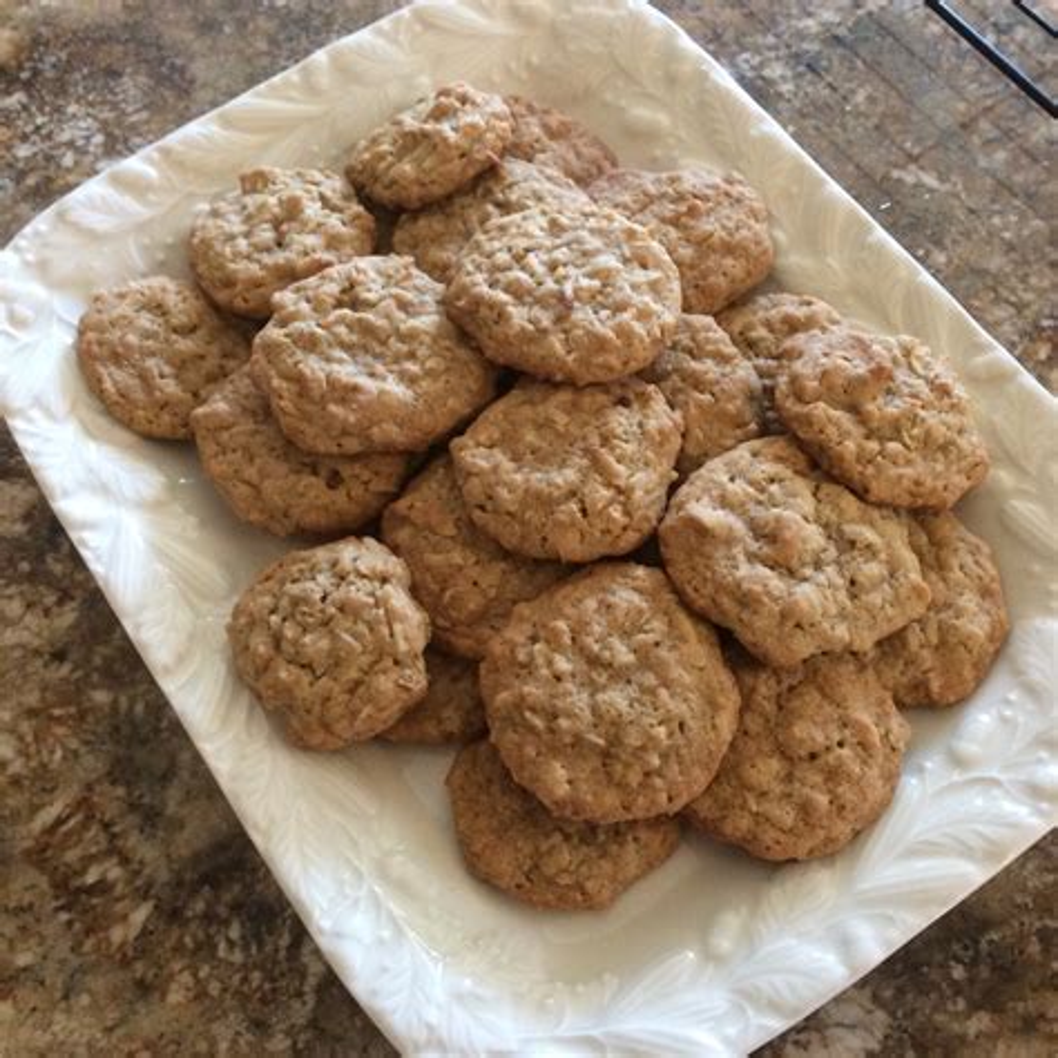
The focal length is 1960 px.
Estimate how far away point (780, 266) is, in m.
0.586
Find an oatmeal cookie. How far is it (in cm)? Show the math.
Position in the image: (610, 697)
Opposite edges: (547, 592), (677, 811)
Span in pixels = √((677 − 547)² + (811 − 592)²) = 255 px
Real span ≈ 6.6 cm
Depth = focal length × real span / span in pixels = 1960 × 6.6 / 255 = 50.7 cm
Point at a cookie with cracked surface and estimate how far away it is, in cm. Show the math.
Position in the image: (789, 554)
Opposite edges: (672, 501), (920, 614)
Span in pixels = √((920 − 672)² + (614 − 501)²) = 273 px
Real span ≈ 7.2 cm
Depth = focal length × real span / span in pixels = 1960 × 7.2 / 273 = 51.7 cm
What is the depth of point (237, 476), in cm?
54.5
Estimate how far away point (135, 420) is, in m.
0.558
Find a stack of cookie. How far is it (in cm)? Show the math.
Position in the image: (568, 494)
Opposite edges: (199, 226), (902, 735)
Span in pixels = √((902 − 199)² + (735 − 226)²) = 868 px
Real span ≈ 23.4 cm
Depth = focal length × real span / span in pixels = 1960 × 23.4 / 868 = 52.8 cm
